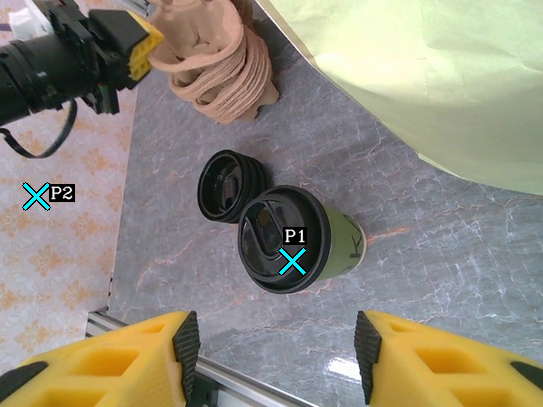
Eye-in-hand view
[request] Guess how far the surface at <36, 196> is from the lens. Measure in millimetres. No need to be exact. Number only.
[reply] 634
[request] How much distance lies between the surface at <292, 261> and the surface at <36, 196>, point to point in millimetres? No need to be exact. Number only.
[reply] 612
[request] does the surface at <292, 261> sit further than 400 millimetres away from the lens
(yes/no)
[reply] No
